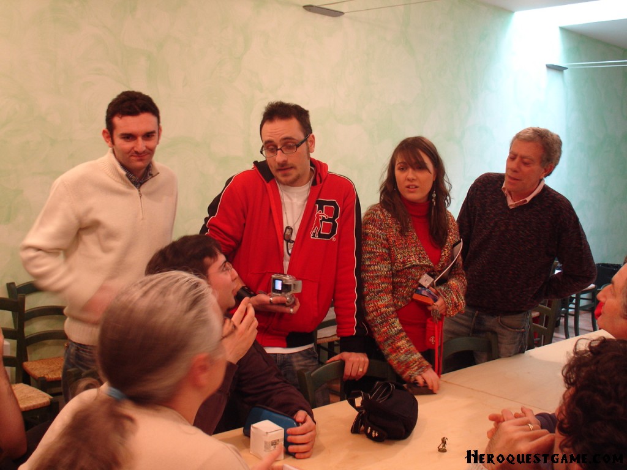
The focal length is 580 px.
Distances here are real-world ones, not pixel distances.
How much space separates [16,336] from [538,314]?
511cm

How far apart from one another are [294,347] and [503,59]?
16.6 feet

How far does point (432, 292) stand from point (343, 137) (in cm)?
269

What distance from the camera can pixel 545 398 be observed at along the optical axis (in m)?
2.43

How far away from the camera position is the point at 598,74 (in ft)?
25.2

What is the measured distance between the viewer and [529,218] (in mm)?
2941

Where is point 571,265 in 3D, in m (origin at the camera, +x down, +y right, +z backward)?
(0.16, 1.32, -2.98)

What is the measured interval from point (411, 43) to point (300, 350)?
3.84 meters

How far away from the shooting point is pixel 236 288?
2211mm

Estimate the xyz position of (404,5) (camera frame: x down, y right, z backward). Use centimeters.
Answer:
(-207, 82, -527)

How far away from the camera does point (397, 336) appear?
244 cm

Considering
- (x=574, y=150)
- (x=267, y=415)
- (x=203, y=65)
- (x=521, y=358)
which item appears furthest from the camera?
(x=574, y=150)

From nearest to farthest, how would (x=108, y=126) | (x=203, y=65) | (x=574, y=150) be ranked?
(x=108, y=126) < (x=203, y=65) < (x=574, y=150)

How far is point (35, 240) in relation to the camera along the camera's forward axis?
2.25 meters

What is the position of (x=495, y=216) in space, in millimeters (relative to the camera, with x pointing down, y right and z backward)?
(-96, 937, -3004)

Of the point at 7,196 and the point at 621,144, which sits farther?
the point at 621,144

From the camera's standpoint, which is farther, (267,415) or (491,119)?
(491,119)

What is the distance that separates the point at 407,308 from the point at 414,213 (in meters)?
0.42

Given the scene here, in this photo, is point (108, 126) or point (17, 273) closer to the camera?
point (108, 126)

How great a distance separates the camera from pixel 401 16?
5.27 meters

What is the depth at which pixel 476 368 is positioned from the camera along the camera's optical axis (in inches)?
109

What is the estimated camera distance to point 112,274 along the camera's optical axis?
235 cm

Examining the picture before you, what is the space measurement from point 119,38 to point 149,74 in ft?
0.91
